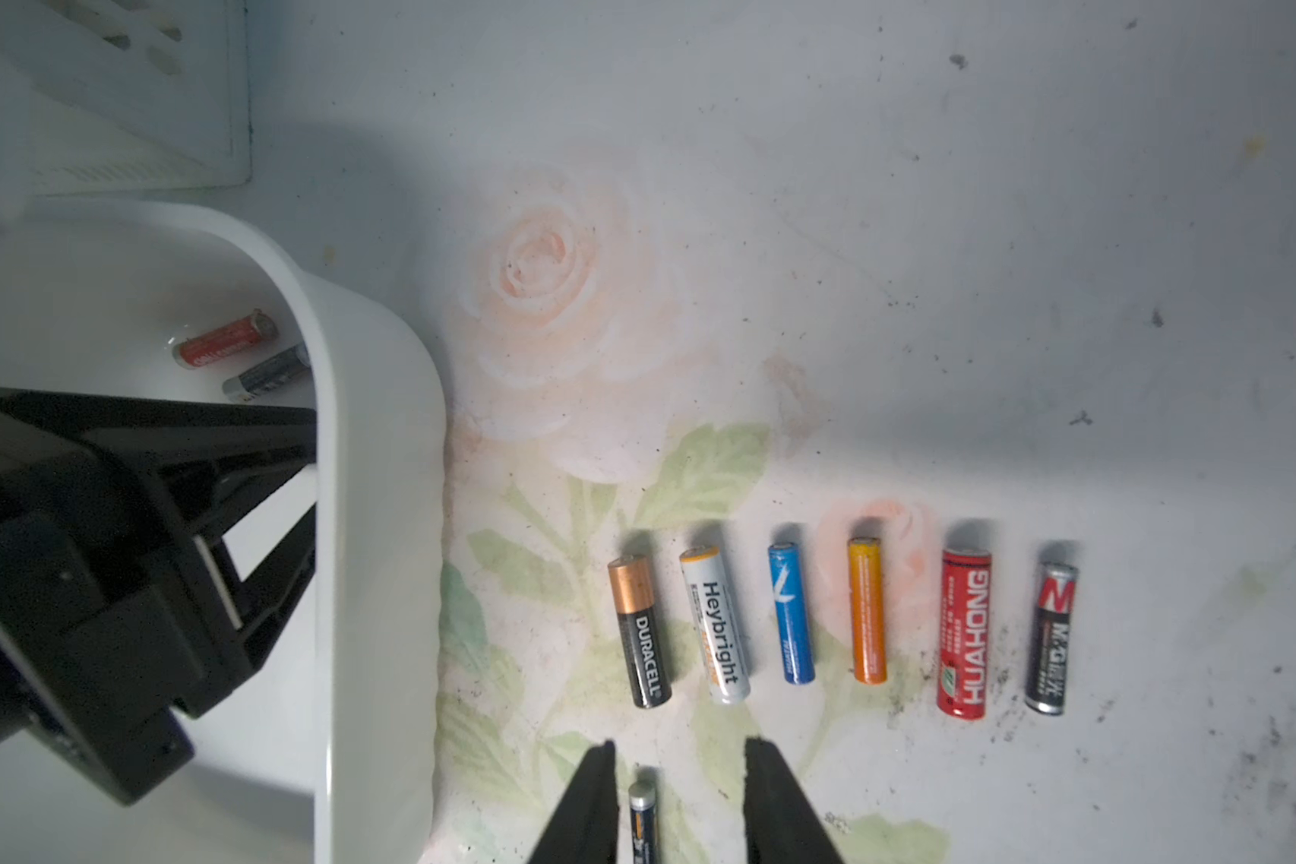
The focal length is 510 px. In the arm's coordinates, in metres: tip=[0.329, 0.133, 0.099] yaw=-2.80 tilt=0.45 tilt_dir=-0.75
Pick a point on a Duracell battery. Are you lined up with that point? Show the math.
Duracell battery: pixel (633, 590)
Where the gripper would land: (716, 619)
Gap right in the image ≈ -0.029 m
Gap up in the image ≈ 0.006 m
Image right, in the arm's axes = (cos(yaw), sin(yaw)) = (cos(-2.80), sin(-2.80)) = (-0.942, -0.335)
Image up, in the arm's axes = (-sin(yaw), cos(yaw)) = (0.335, -0.942)
Move = gap right × image right + gap up × image up = -0.029 × (-0.942, -0.335) + 0.006 × (0.335, -0.942) = (0.029, 0.004) m
New position = tip + move = (0.329, 0.133) + (0.029, 0.004) = (0.358, 0.137) m
Length of the move = √(0.029² + 0.004²) = 0.029 m
Lined up (within 0.02 m)? 0.029 ≥ 0.02, so no
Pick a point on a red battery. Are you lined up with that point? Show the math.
Red battery: pixel (243, 333)
Where the gripper would land: (716, 619)
Gap right in the image ≈ -0.186 m
Gap up in the image ≈ 0.091 m
Image right, in the arm's axes = (cos(yaw), sin(yaw)) = (cos(-2.80), sin(-2.80)) = (-0.942, -0.335)
Image up, in the arm's axes = (-sin(yaw), cos(yaw)) = (0.335, -0.942)
Move = gap right × image right + gap up × image up = -0.186 × (-0.942, -0.335) + 0.091 × (0.335, -0.942) = (0.206, -0.023) m
New position = tip + move = (0.329, 0.133) + (0.206, -0.023) = (0.535, 0.110) m
Length of the move = √(0.206² + (-0.023)²) = 0.207 m
Lined up (within 0.02 m)? 0.207 ≥ 0.02, so no
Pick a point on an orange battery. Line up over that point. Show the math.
Orange battery: pixel (866, 561)
Where the gripper would land: (716, 619)
Gap right in the image ≈ 0.046 m
Gap up in the image ≈ 0.019 m
Image right, in the arm's axes = (cos(yaw), sin(yaw)) = (cos(-2.80), sin(-2.80)) = (-0.942, -0.335)
Image up, in the arm's axes = (-sin(yaw), cos(yaw)) = (0.335, -0.942)
Move = gap right × image right + gap up × image up = 0.046 × (-0.942, -0.335) + 0.019 × (0.335, -0.942) = (-0.037, -0.033) m
New position = tip + move = (0.329, 0.133) + (-0.037, -0.033) = (0.292, 0.100) m
Length of the move = √((-0.037)² + (-0.033)²) = 0.050 m
Lined up before moving (within 0.02 m)? 0.050 ≥ 0.02, so no
